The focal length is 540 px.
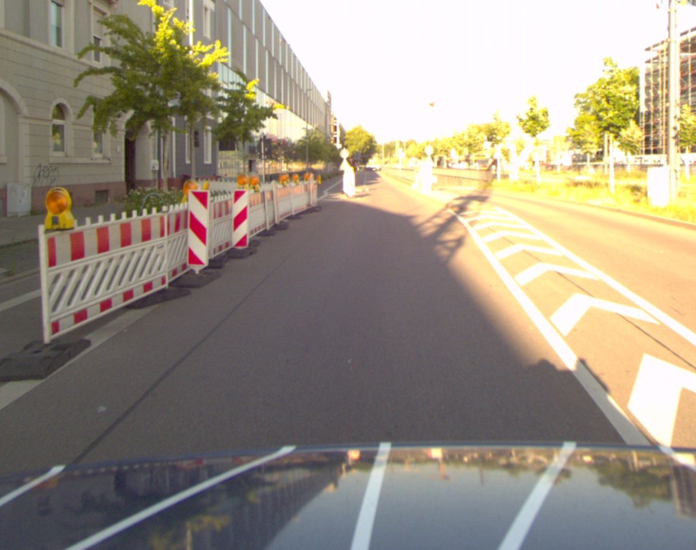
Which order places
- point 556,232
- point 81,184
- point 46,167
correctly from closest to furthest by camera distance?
1. point 556,232
2. point 46,167
3. point 81,184

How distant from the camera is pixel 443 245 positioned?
37.2ft

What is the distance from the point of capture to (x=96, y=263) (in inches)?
218

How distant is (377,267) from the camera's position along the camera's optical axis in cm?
911

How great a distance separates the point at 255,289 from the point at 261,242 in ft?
16.2

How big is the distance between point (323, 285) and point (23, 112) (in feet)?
42.6

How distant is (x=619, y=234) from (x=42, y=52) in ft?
56.3

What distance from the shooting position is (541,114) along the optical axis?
31.1m

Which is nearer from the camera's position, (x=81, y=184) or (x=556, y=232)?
(x=556, y=232)

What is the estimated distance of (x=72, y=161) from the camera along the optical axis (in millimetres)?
18673

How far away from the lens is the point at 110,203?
2146 cm

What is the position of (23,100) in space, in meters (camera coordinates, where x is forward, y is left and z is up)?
(15.83, 9.32, 5.10)

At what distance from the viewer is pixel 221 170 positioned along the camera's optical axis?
36451mm

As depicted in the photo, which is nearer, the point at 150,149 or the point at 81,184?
the point at 81,184

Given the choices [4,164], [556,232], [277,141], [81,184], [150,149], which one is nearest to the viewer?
[556,232]

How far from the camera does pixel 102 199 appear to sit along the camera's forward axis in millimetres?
21060

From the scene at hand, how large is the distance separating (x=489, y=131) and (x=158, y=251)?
127 feet

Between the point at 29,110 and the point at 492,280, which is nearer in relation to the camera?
the point at 492,280

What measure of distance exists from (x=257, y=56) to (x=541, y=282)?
45.5m

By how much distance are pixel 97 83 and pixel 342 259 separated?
15.0 m

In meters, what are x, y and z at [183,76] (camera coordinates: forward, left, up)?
(16.61, 5.09, 6.21)

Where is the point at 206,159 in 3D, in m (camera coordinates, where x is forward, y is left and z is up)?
(33.27, 8.46, 7.13)

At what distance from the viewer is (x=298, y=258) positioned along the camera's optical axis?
34.0 feet
